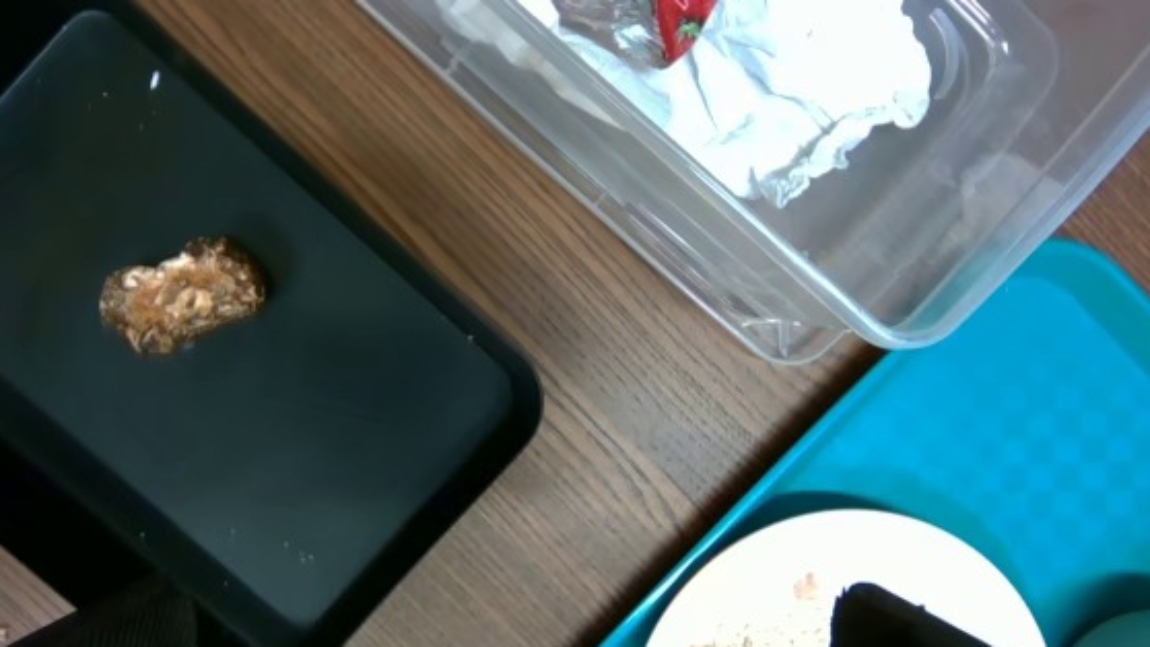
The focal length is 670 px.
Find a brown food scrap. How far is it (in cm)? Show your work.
Location: (172, 301)
Edges: (109, 325), (256, 266)
Size in pixels = sqrt((256 - 109)**2 + (325 - 266)**2) = 158 px
Physical size ~ 6.6 cm
Depth = focal length * physical size / size in pixels = 670 * 6.6 / 158 = 28.0 cm
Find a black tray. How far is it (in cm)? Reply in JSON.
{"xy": [258, 464], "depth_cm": 29.6}
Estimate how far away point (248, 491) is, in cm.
29.6
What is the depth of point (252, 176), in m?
0.292
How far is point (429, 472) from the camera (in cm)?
29.9
